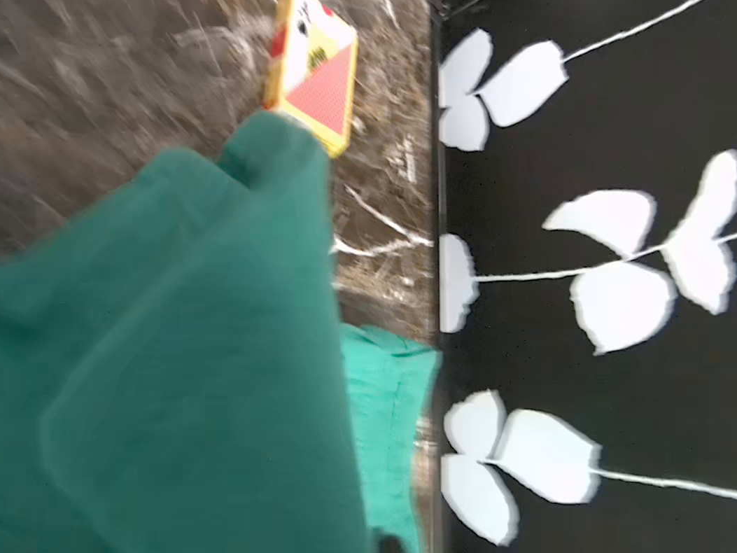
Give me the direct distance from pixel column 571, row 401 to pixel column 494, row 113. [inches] 11 inches
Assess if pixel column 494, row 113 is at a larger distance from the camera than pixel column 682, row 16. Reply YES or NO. YES
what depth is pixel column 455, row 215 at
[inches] 21 inches
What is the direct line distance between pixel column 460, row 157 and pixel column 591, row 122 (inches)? 5 inches
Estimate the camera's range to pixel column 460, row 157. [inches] 21 inches
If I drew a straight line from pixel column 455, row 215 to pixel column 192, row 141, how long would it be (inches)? 12 inches
